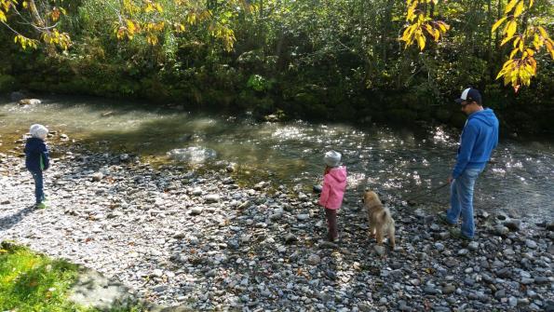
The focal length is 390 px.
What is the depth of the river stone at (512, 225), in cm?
770.3
